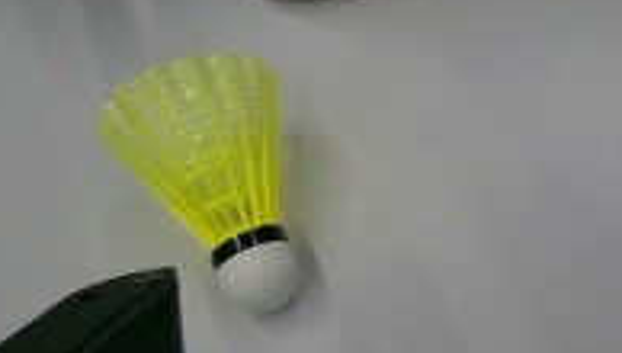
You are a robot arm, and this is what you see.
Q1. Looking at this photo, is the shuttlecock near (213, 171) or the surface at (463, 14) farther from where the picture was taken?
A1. surface at (463, 14)

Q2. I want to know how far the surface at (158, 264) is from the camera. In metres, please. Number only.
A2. 0.266

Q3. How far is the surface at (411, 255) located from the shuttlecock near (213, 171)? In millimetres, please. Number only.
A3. 74

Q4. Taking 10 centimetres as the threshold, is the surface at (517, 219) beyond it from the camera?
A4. yes

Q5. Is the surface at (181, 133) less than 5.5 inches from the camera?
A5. no

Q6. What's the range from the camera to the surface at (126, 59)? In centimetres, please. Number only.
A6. 33.7

